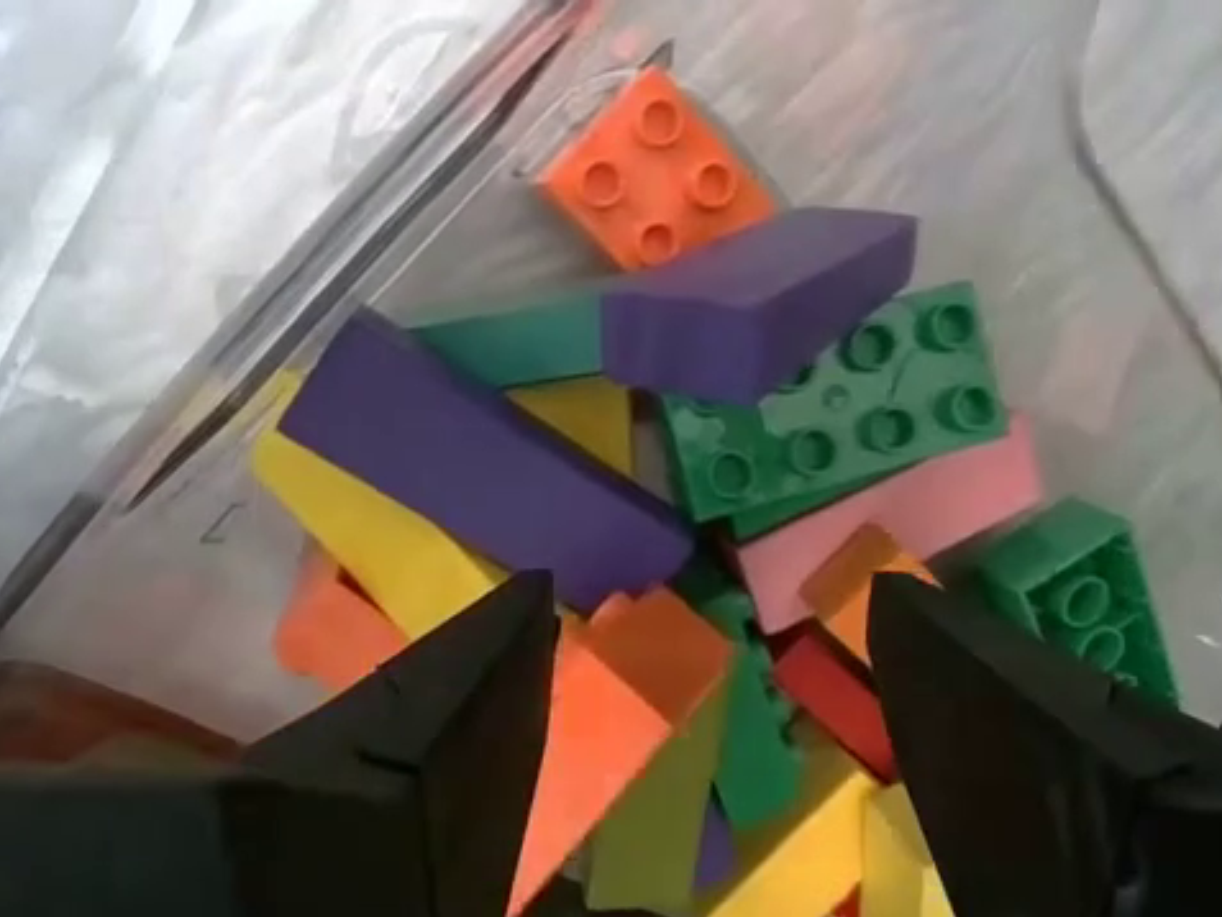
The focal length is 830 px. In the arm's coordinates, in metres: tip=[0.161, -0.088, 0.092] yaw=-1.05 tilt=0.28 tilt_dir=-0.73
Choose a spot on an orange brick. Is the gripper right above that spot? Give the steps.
Orange brick: at (646, 180)
Going straight down, the gripper lands at: (595, 504)
Error right in the image ~ 0.017 m
Error up in the image ~ 0.060 m
Image right, in the arm's axes = (cos(yaw), sin(yaw)) = (cos(-1.05), sin(-1.05)) = (0.498, -0.867)
Image up, in the arm's axes = (-sin(yaw), cos(yaw)) = (0.867, 0.498)
Move = error right * image right + error up * image up = 0.017 * (0.498, -0.867) + 0.060 * (0.867, 0.498) = (0.060, 0.015) m
Target = tip + move = (0.161, -0.088) + (0.060, 0.015) = (0.221, -0.073) m
Length of the move = sqrt(0.060**2 + 0.015**2) = 0.062 m
Lined up (within 0.02 m)? 0.062 >= 0.02, so no
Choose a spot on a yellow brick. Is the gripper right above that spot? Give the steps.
Yellow brick: at (580, 405)
Going straight down, the gripper lands at: (595, 504)
Error right in the image ~ 0.000 m
Error up in the image ~ 0.016 m
Image right, in the arm's axes = (cos(yaw), sin(yaw)) = (cos(-1.05), sin(-1.05)) = (0.498, -0.867)
Image up, in the arm's axes = (-sin(yaw), cos(yaw)) = (0.867, 0.498)
Move = error right * image right + error up * image up = 0.000 * (0.498, -0.867) + 0.016 * (0.867, 0.498) = (0.014, 0.008) m
Target = tip + move = (0.161, -0.088) + (0.014, 0.008) = (0.175, -0.080) m
Length of the move = sqrt(0.014**2 + 0.008**2) = 0.016 m
Lined up (within 0.02 m)? 0.016 < 0.02, so yes
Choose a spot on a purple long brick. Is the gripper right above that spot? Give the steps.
Purple long brick: at (408, 423)
Going straight down, the gripper lands at: (595, 504)
Error right in the image ~ -0.033 m
Error up in the image ~ 0.017 m
Image right, in the arm's axes = (cos(yaw), sin(yaw)) = (cos(-1.05), sin(-1.05)) = (0.498, -0.867)
Image up, in the arm's axes = (-sin(yaw), cos(yaw)) = (0.867, 0.498)
Move = error right * image right + error up * image up = -0.033 * (0.498, -0.867) + 0.017 * (0.867, 0.498) = (-0.002, 0.037) m
Target = tip + move = (0.161, -0.088) + (-0.002, 0.037) = (0.159, -0.051) m
Length of the move = sqrt((-0.002)**2 + 0.037**2) = 0.037 m
Lined up (within 0.02 m)? 0.037 >= 0.02, so no
